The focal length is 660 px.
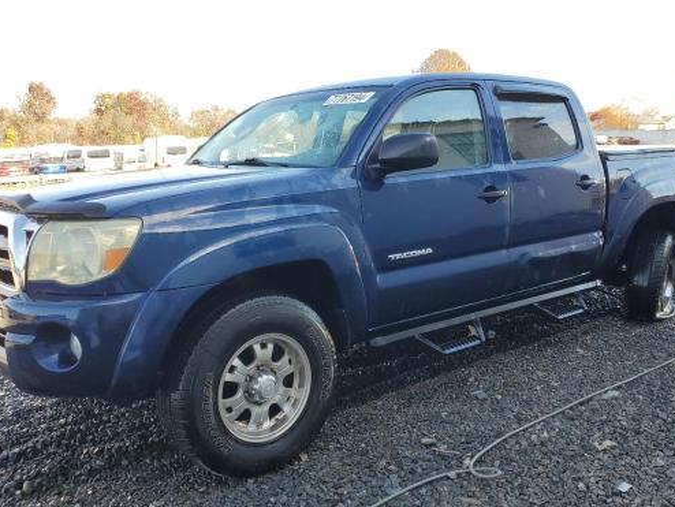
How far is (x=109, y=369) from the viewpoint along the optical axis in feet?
8.81

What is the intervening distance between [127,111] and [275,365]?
81.2 metres

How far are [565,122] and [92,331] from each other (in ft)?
11.6

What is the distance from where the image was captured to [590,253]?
15.0ft

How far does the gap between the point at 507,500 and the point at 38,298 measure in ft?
7.07

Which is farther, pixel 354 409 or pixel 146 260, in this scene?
pixel 354 409

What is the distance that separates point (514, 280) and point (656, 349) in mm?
1415

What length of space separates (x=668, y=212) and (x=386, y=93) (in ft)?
9.86

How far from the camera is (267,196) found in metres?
3.03

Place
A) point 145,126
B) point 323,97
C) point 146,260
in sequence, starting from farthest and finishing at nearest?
1. point 145,126
2. point 323,97
3. point 146,260

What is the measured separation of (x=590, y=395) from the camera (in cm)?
384

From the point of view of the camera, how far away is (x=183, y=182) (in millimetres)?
3082

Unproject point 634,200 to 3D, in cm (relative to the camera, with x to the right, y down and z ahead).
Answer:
(220, -39, 484)

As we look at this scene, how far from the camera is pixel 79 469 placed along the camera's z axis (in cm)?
315

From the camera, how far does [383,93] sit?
364 cm

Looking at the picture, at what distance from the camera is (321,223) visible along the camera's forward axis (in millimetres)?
3135

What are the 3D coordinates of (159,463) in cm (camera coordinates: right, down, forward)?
(-87, 103, 319)

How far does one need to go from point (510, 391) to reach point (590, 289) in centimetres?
131

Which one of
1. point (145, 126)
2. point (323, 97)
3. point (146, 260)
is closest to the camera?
point (146, 260)

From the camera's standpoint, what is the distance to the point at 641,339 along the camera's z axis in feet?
16.1

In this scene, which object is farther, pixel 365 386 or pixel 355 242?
pixel 365 386

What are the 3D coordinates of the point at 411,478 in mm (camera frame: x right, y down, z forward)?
(341, 1032, 2985)

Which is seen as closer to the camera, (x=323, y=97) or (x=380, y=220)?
(x=380, y=220)
